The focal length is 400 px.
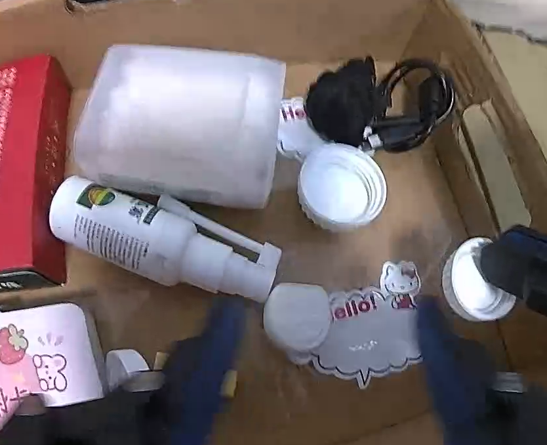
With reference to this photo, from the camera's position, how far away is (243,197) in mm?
168

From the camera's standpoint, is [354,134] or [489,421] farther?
[354,134]

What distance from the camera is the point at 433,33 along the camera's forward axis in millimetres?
187

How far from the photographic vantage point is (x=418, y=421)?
154mm

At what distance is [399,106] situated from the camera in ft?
0.707

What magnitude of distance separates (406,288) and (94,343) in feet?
0.456

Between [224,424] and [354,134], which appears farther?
[354,134]

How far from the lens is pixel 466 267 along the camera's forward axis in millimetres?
122

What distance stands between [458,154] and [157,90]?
5.88 inches

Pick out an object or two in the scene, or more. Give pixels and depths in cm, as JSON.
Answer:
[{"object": "cardboard box", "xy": [263, 0], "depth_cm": 16.9}]

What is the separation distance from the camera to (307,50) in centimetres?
20.7

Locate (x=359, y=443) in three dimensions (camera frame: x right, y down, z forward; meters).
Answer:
(0.033, 0.093, 0.148)

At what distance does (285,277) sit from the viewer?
0.579 ft

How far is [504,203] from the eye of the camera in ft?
0.538

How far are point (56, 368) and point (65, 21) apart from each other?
147 mm

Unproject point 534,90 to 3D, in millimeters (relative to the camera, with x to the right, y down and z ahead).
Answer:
(199, -101, 252)

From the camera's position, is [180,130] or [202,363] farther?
[180,130]

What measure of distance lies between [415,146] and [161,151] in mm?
126
